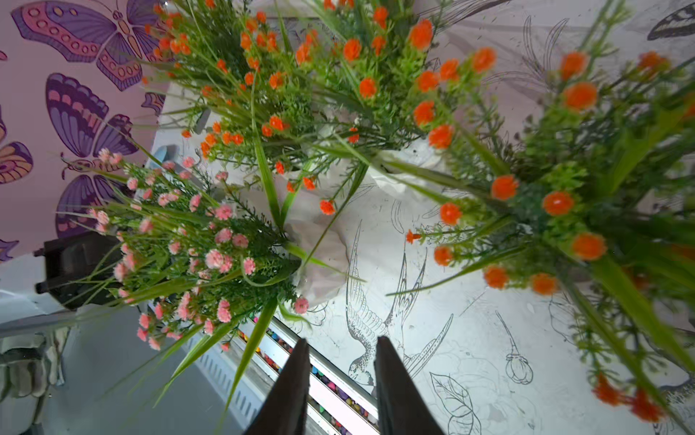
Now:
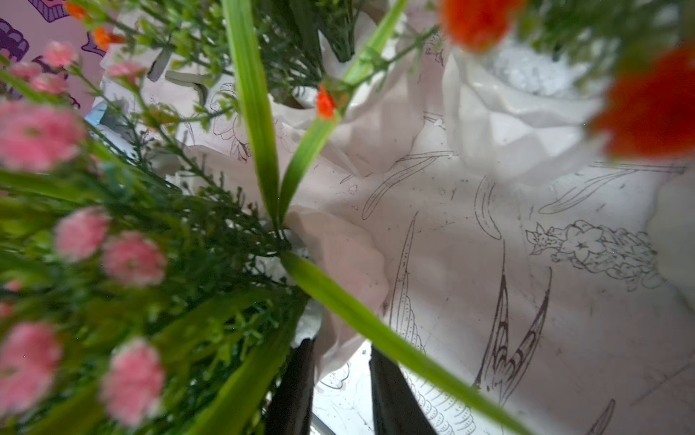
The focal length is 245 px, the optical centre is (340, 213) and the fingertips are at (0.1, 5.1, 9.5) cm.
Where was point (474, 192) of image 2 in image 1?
[391, 207]
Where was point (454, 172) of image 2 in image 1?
[381, 195]
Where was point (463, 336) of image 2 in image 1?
[384, 288]
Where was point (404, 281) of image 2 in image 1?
[354, 260]
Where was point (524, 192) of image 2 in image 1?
[415, 206]
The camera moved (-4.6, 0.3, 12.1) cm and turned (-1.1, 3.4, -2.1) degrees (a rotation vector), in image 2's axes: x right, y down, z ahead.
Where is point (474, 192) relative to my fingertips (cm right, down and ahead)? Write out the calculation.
In image 1: (391, 207)
Lens distortion: small
With the camera's turn undone = (391, 207) rotated by (1.1, -3.4, 2.1) degrees = (376, 204)
Disparity in x = 376 - 474 = -98 px
Pixels from centre = 376 - 340 = 36 px
Depth = (focal length * move right - pixels from centre * move ahead) / disparity = (245 * (-4.6) - 36 * 12.1) / (-98) = (-1127 - 435.6) / (-98) = -1562.6 / (-98) = 15.9 cm
Right of the camera = (x - centre x) * depth / focal length = (474 - 340) * 15.9 / 245 = 8.7 cm
Down from the camera = (y - centre y) * depth / focal length = (192 - 213) * 15.9 / 245 = -1.4 cm
Offset = (right, down, depth) - fingertips = (8.7, -1.4, 15.9) - (0.1, 5.1, 9.5) = (8.6, -6.5, 6.4) cm
Would the fingertips close on that exact spot? no
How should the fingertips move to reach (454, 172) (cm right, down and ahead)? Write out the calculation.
In image 1: (381, 195)
Lens distortion: small
With the camera's turn undone = (381, 195) rotated by (1.1, -3.4, 2.1) degrees = (367, 192)
Disparity in x = 367 - 454 = -87 px
Pixels from centre = 367 - 340 = 27 px
Depth = (focal length * move right - pixels from centre * move ahead) / disparity = (245 * (-4.6) - 27 * 12.1) / (-87) = (-1127 - 326.7) / (-87) = -1453.7 / (-87) = 16.7 cm
Right of the camera ~ 7.8 cm
Down from the camera ~ -2.6 cm
Offset = (right, down, depth) - fingertips = (7.8, -2.6, 16.7) - (0.1, 5.1, 9.5) = (7.7, -7.7, 7.2) cm
Would the fingertips close on that exact spot? no
